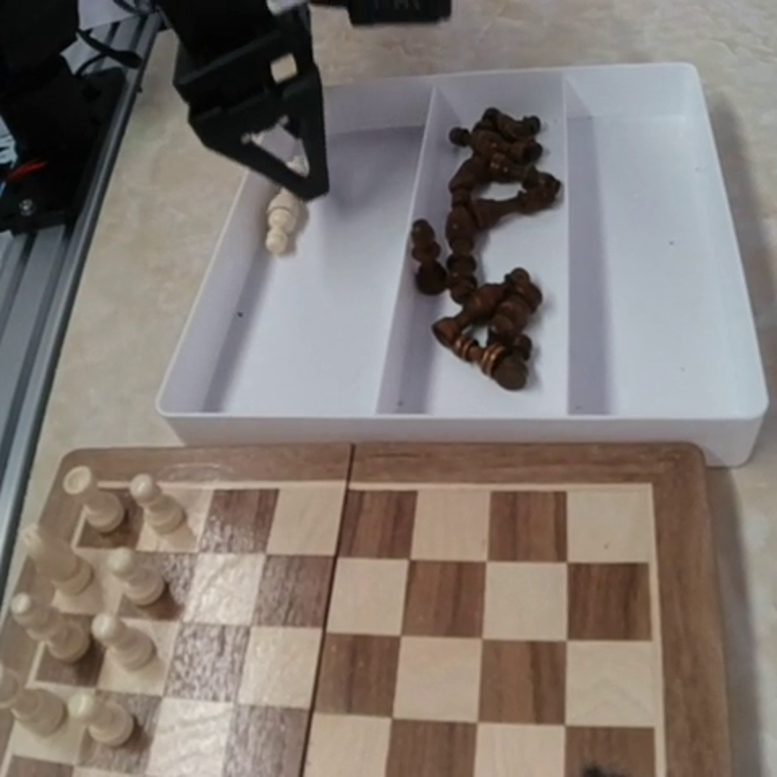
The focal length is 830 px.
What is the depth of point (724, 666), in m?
0.26
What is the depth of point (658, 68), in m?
0.47
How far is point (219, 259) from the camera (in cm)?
44.2
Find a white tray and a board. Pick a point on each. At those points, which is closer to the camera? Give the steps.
White tray: at (308, 347), depth ≈ 42.4 cm
Board: at (394, 611), depth ≈ 29.9 cm
Depths: 29.9 < 42.4
Answer: board
